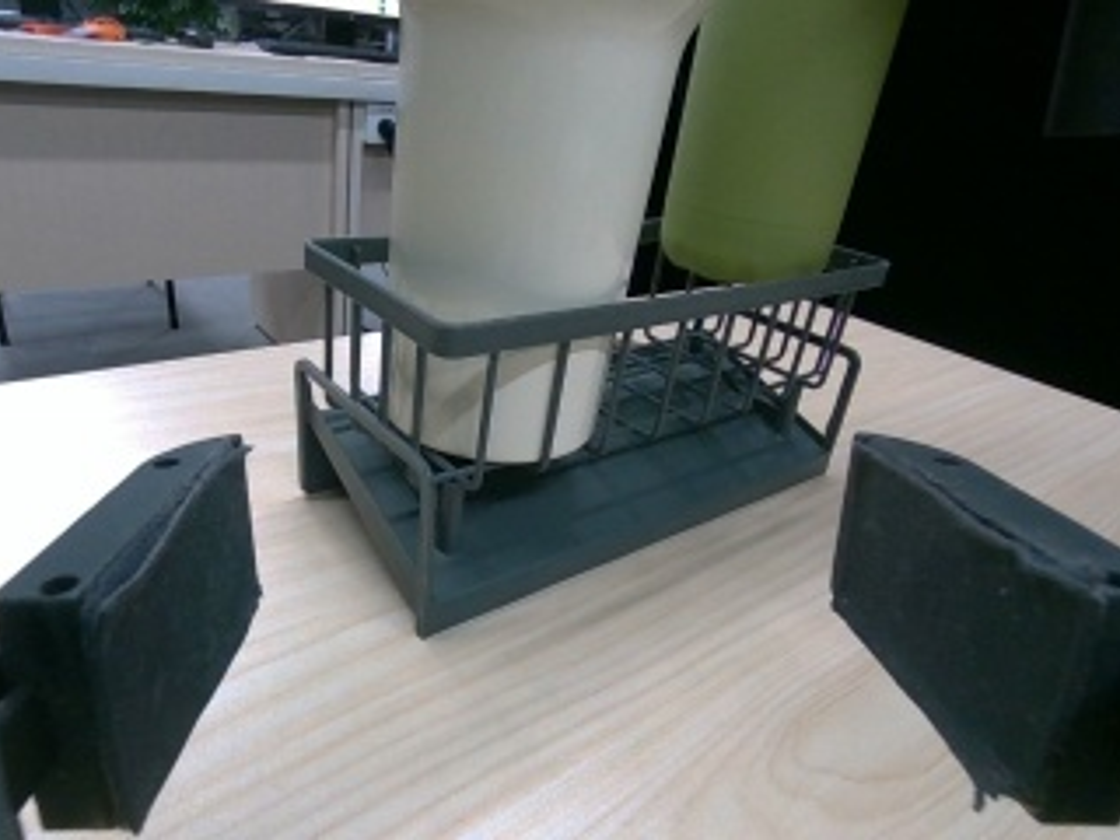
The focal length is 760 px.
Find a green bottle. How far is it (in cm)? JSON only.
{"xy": [792, 54], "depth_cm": 26.7}
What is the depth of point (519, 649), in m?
0.24
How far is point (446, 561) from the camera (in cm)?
25.3
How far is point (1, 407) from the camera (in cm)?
34.9
